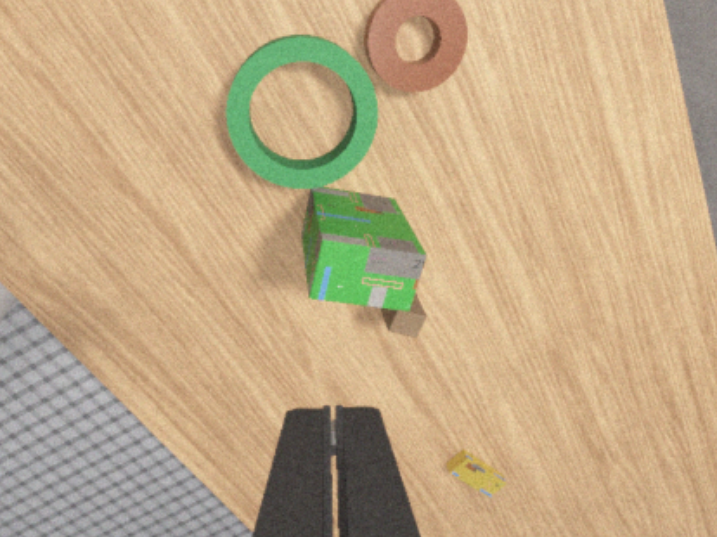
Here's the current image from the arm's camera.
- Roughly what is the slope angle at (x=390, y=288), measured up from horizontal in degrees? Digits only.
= 0
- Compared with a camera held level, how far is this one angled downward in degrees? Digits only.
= 59
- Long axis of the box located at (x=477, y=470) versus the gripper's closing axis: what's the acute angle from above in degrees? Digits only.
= 43
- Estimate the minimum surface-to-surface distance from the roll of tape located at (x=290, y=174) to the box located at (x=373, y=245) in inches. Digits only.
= 0.2
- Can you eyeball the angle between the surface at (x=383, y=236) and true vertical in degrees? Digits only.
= 0
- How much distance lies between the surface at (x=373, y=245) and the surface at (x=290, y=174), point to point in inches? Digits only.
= 3.6
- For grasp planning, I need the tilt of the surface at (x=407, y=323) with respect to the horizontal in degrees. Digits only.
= 2
